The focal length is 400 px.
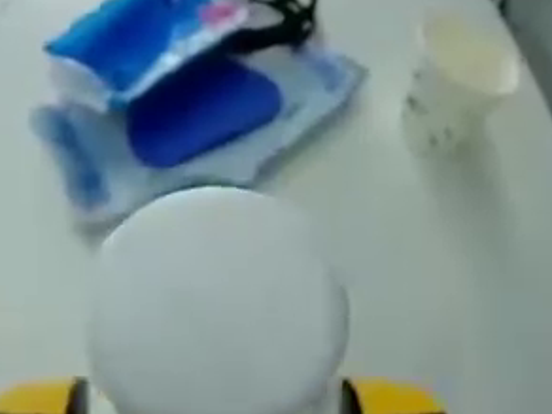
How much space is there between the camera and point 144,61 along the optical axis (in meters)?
0.232

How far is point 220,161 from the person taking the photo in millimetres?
250

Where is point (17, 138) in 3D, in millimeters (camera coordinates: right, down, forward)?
(-187, -52, 248)

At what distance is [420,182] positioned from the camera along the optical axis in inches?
10.53

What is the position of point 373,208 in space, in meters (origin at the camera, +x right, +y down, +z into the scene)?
(0.063, 0.001, 0.254)

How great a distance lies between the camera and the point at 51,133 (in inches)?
8.62

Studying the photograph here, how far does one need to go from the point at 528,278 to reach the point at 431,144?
0.120 meters

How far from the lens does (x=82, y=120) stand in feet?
0.785

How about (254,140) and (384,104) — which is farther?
(384,104)

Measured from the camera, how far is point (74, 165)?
0.217 m

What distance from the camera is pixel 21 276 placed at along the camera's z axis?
0.205 m

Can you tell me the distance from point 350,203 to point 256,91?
0.100 meters

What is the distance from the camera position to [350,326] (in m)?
0.219

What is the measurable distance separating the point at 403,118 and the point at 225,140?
0.421 ft

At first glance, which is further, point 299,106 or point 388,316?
point 299,106

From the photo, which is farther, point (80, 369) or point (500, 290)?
point (500, 290)

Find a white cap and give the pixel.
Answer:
(220, 316)

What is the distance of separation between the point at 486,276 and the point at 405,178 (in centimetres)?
8.8
